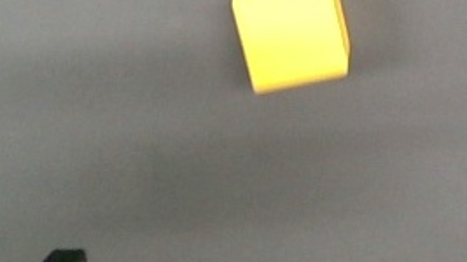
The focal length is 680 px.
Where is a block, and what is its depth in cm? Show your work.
Location: (287, 13)
Endpoints: (241, 40), (343, 18)
Span in pixels = √((343 − 241)² + (40 − 18)²) = 104 px
Actual span ≈ 5.1 cm
Distance from the camera = focal length × actual span / span in pixels = 680 × 5.1 / 104 = 33.3 cm
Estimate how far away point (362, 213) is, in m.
0.399
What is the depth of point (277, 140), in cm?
39.4
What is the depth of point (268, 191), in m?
0.400
